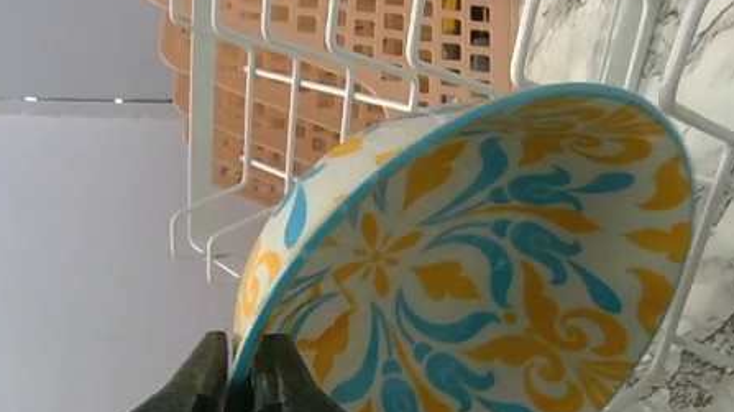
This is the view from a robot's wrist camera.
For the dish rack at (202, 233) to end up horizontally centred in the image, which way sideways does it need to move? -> right
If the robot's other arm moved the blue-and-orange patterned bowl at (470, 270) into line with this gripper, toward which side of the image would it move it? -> left
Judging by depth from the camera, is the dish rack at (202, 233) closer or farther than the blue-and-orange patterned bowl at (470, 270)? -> farther
